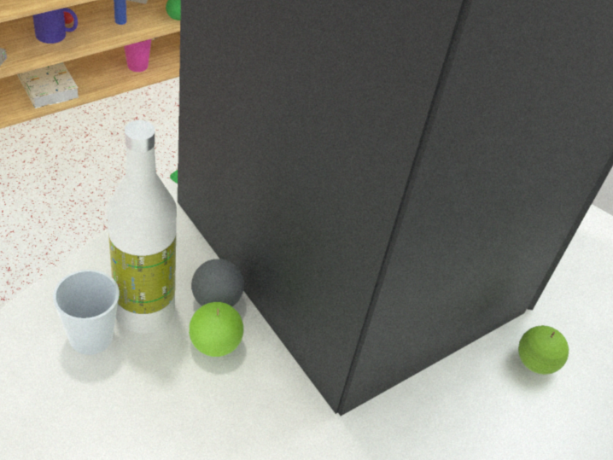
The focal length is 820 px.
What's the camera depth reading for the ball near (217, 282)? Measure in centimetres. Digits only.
101.4

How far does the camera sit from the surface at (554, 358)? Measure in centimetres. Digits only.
102.1

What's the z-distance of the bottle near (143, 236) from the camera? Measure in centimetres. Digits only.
89.1

